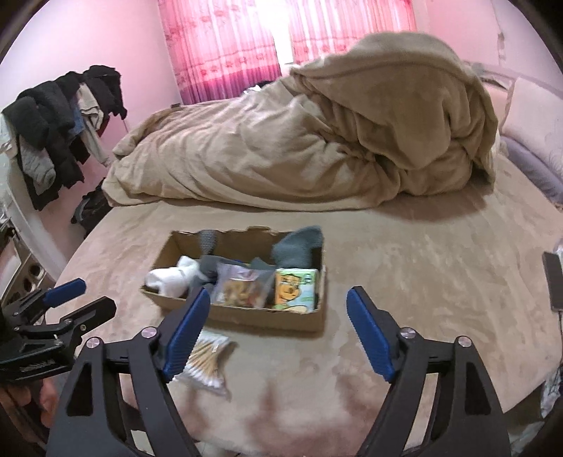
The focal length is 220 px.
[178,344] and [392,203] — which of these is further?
[392,203]

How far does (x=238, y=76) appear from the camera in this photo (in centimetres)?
215.4

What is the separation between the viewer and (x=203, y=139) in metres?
0.500

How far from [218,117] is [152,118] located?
0.319 meters

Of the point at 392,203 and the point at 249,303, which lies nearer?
the point at 249,303

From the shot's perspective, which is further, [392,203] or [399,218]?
[392,203]

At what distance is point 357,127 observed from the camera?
14.54 inches

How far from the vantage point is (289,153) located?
40.1cm

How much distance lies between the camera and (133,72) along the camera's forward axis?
58.66 inches

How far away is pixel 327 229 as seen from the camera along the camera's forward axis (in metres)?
0.410

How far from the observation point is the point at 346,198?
446 millimetres

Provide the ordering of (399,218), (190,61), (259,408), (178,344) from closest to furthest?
(178,344) → (259,408) → (399,218) → (190,61)

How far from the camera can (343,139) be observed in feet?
1.386

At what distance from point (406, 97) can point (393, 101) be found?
24mm

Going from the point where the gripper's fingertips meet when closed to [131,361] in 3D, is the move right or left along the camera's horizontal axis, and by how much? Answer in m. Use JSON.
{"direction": "left", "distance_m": 0.055}

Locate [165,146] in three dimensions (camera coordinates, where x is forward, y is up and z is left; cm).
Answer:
(53.5, 24.4, 32.7)

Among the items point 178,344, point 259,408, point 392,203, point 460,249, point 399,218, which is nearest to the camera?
point 178,344

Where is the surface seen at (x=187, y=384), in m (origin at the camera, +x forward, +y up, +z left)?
(0.223, -0.211, 0.125)

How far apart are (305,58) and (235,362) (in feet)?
9.121

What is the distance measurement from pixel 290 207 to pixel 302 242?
0.177 m

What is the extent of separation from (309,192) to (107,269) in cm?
51.7

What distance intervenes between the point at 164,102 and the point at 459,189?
2.967 m

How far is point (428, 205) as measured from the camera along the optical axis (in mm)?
412

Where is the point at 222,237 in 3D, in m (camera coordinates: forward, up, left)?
(0.338, -0.011, 0.089)

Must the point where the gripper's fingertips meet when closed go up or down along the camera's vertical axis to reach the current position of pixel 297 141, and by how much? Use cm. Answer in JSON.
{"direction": "up", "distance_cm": 21.0}

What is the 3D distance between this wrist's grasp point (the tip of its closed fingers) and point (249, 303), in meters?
0.151

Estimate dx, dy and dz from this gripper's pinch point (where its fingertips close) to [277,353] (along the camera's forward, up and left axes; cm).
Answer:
(11.8, -12.1, 0.2)
